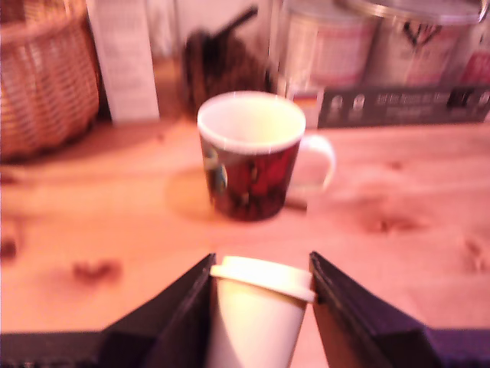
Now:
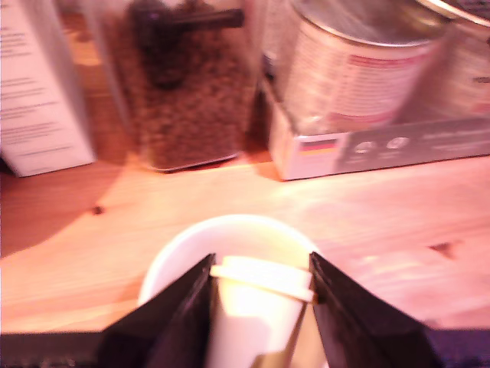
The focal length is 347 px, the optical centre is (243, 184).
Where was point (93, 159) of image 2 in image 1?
[158, 116]
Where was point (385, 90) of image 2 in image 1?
[342, 55]
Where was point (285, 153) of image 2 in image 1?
hidden
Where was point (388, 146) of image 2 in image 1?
[354, 103]
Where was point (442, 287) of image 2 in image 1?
[393, 182]
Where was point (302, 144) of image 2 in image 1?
[295, 97]
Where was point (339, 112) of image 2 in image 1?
[316, 73]
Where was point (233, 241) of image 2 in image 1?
[247, 112]
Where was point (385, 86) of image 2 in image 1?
[342, 52]
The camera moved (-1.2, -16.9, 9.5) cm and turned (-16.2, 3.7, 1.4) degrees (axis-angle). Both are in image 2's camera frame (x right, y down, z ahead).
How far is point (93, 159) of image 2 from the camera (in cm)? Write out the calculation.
Match in image 1: (158, 116)
Lens distortion: small
Corrected for the turn = (158, 116) rotated by (16.2, -3.7, -1.4) degrees = (120, 5)
Parallax in y = 5 - 159 = -154 px
Pixels from centre = 5 - 184 = -179 px
Depth = (focal length * move down - pixels from centre * move ahead) / parallax = (347 * (-16.9) - (-179) * 9.5) / (-154) = (-5864.3 - (-1700.5)) / (-154) = -4163.8 / (-154) = 27.0 cm
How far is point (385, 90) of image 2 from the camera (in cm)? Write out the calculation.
Match in image 1: (342, 55)
Lens distortion: small
Corrected for the turn = (342, 55) rotated by (16.2, -3.7, -1.4) degrees = (327, -73)
Parallax in y = -73 - 90 = -163 px
Pixels from centre = -73 - 184 = -257 px
Depth = (focal length * move down - pixels from centre * move ahead) / parallax = (347 * (-16.9) - (-257) * 9.5) / (-163) = (-5864.3 - (-2441.5)) / (-163) = -3422.8 / (-163) = 21.0 cm
